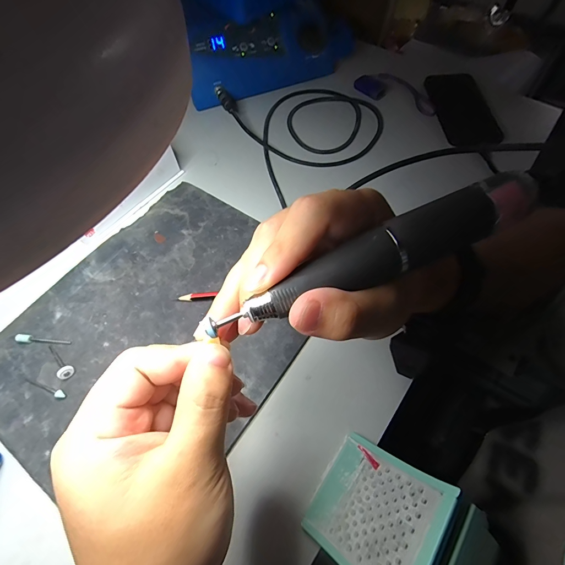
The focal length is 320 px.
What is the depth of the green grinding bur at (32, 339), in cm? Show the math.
Edges: (14, 338), (70, 341)
True size parallel to the image plane ≈ 5.2 cm
Size in pixels = √((70 − 14)² + (341 − 338)²) = 56 px
Depth = focal length × true size / size in pixels = 320 × 5.2 / 56 = 29.7 cm
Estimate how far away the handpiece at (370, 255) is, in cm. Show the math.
Edges: (205, 331), (537, 185)
True size parallel to the image plane ≈ 17.1 cm
Size in pixels = √((537 − 205)² + (331 − 185)²) = 363 px
Depth = focal length × true size / size in pixels = 320 × 17.1 / 363 = 15.1 cm
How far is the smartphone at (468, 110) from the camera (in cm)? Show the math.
Edges: (446, 74), (479, 146)
True size parallel to the image plane ≈ 11.2 cm
Size in pixels = √((479 − 446)² + (146 − 74)²) = 79 px
Depth = focal length × true size / size in pixels = 320 × 11.2 / 79 = 45.4 cm
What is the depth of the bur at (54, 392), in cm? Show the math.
Edges: (25, 380), (65, 393)
True size parallel to the image plane ≈ 3.6 cm
Size in pixels = √((65 − 25)² + (393 − 380)²) = 42 px
Depth = focal length × true size / size in pixels = 320 × 3.6 / 42 = 27.4 cm
